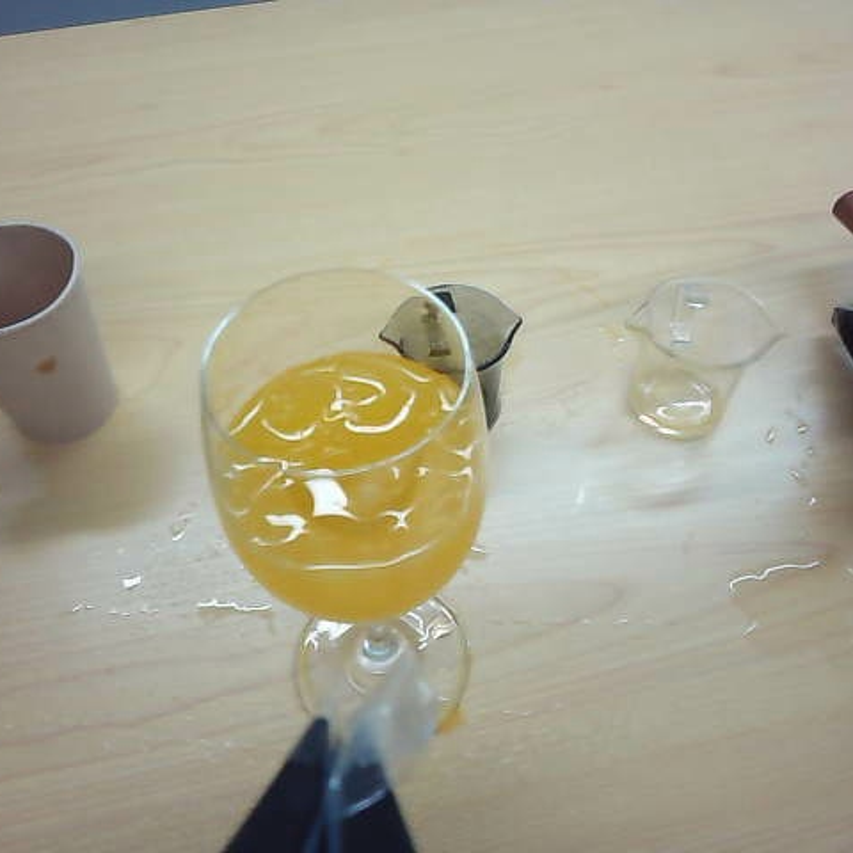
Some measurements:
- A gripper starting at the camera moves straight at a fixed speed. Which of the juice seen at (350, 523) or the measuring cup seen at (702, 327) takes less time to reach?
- the juice
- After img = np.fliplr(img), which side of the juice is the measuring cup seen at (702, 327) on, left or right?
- left
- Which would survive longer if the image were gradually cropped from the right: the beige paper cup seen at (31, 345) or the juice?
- the beige paper cup
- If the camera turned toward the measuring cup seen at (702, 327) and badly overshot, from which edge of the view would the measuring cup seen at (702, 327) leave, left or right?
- left
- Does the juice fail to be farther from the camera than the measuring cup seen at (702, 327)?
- yes
